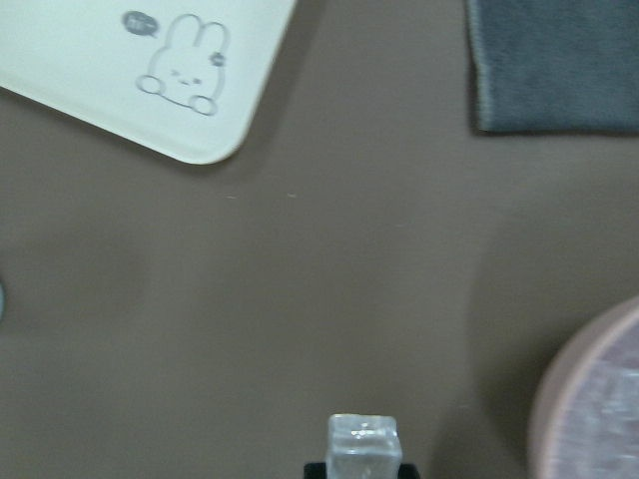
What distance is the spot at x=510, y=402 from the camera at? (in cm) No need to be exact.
29 cm
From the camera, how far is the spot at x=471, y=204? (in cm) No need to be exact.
30 cm
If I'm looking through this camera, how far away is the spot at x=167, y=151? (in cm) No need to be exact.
31 cm
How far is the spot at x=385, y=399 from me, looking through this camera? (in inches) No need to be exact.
12 in
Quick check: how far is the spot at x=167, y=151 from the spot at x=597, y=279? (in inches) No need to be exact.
11 in
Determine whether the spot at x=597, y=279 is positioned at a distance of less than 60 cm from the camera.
yes
